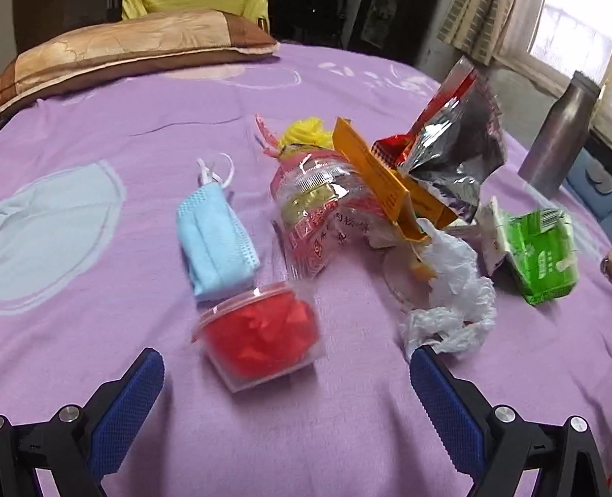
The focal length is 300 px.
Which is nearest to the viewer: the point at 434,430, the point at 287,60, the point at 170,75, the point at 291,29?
the point at 434,430

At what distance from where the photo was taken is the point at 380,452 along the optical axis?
4.53 inches

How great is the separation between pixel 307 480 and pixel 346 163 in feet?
0.555

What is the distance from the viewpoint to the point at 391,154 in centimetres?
21.2

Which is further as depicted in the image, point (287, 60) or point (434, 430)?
point (287, 60)

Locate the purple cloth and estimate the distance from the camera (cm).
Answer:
(90, 224), 17.5 cm

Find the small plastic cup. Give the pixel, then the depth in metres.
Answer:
[260,341], 0.100 metres

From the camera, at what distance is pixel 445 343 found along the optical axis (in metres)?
0.140

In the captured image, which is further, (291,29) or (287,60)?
(291,29)

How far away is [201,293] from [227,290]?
0.013 meters

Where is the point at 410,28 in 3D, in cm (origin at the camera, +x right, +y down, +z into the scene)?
(64.0, -131.9, 138.1)

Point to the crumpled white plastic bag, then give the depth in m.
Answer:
[455,293], 0.135 m

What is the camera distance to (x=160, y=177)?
8.69 inches

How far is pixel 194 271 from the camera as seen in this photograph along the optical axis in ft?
0.473

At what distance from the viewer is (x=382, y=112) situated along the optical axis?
402mm

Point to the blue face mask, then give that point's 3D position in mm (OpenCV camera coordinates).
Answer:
(216, 244), at (-44, -2, 144)

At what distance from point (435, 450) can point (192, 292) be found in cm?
15.6

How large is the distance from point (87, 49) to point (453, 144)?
55.4cm

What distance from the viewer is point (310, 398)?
13.0cm

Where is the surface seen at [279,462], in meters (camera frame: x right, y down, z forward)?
(-0.010, 0.092, 0.106)

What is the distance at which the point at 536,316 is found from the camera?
0.192 meters

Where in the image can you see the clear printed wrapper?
(322, 215)

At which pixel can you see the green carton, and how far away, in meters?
(538, 254), 0.202 meters
